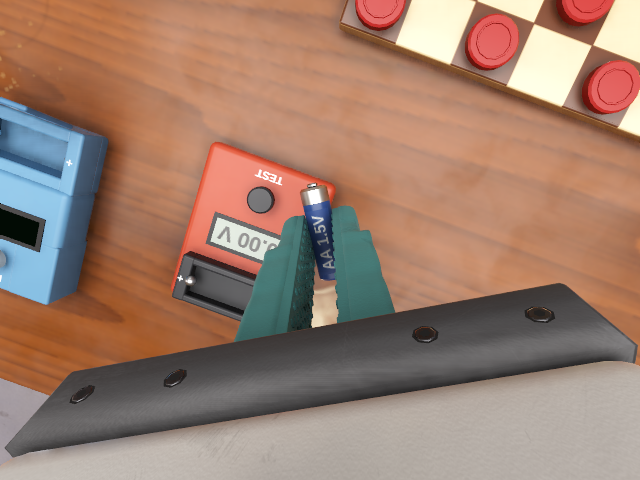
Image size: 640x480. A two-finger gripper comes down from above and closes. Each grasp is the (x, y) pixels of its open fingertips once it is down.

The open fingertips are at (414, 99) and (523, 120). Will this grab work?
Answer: No

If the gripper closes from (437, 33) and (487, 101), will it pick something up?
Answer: No

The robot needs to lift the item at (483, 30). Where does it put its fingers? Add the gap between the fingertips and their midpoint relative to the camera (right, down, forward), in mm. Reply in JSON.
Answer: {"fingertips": [[463, 10], [514, 78]], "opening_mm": 52, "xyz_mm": [103, -119, 216]}

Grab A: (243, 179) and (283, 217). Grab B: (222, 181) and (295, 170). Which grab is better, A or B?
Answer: A

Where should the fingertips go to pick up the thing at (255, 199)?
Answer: [[253, 170], [271, 228]]

